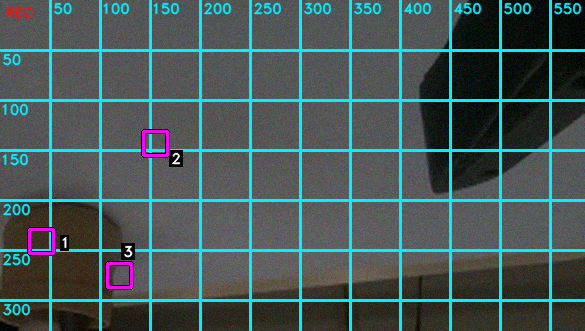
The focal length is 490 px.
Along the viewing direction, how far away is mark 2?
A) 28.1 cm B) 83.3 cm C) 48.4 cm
A
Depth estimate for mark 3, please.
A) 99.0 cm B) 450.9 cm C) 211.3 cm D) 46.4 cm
D
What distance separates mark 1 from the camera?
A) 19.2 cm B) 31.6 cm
B
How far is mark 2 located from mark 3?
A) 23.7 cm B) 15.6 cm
A
